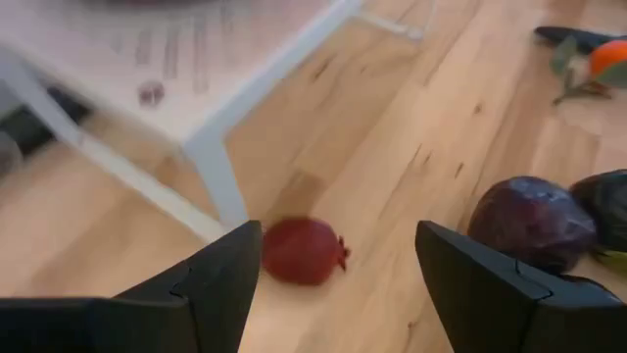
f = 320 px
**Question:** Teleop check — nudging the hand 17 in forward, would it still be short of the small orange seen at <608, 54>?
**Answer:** no

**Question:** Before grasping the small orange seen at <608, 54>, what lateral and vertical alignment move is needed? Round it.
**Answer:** 10 in to the right / 3 in up

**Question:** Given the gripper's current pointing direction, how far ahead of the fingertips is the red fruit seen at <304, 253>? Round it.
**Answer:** 2 in

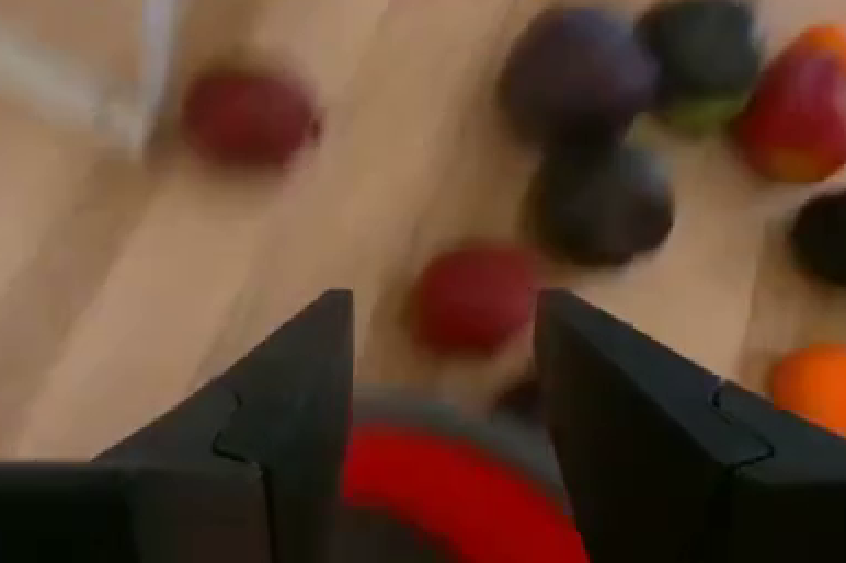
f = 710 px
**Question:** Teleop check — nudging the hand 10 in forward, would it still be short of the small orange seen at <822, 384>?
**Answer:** no

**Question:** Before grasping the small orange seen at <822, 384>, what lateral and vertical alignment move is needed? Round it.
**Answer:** 7 in to the right / 5 in down

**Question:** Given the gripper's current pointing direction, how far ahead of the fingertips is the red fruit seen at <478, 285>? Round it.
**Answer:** 5 in

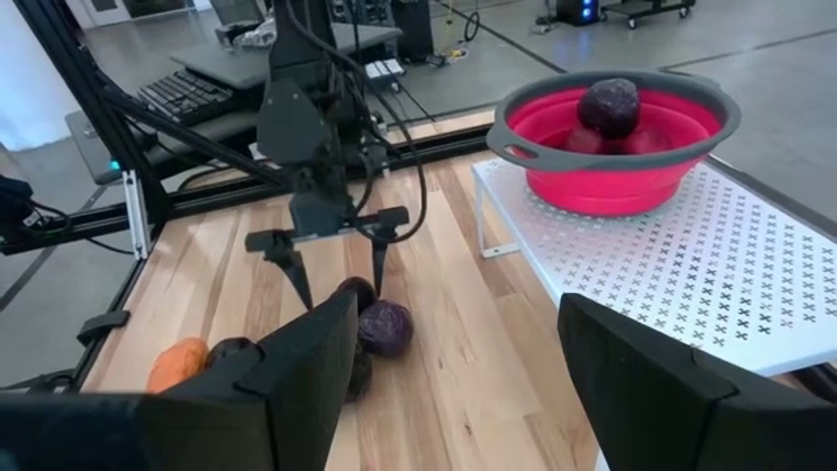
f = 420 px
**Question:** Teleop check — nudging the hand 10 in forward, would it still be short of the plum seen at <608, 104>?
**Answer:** yes

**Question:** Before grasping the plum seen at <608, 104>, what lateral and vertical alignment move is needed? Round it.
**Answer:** 7 in to the right / 1 in up

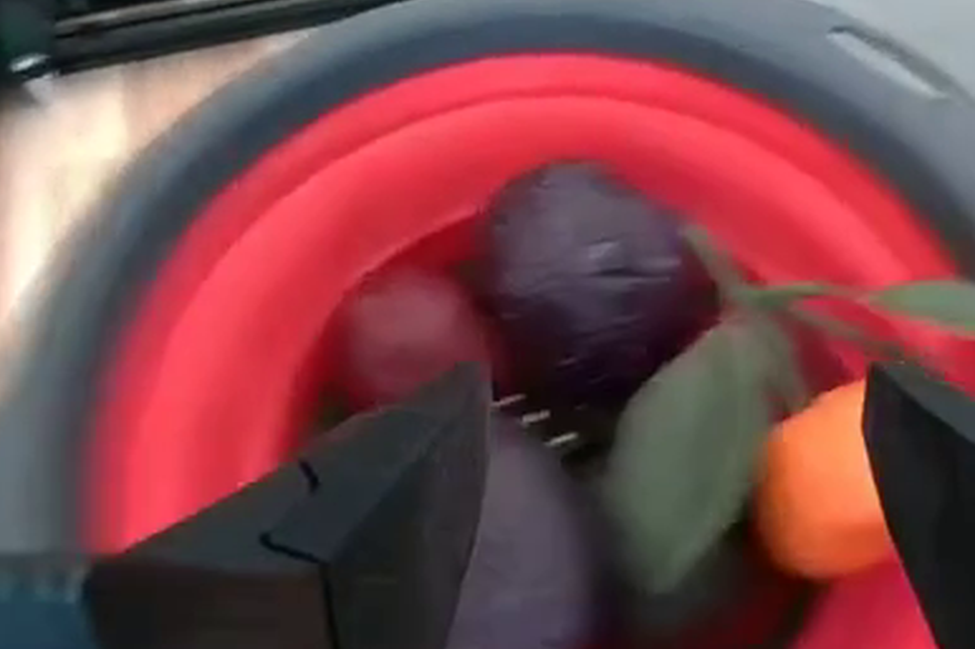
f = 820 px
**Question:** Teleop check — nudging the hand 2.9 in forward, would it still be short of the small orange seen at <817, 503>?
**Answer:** no

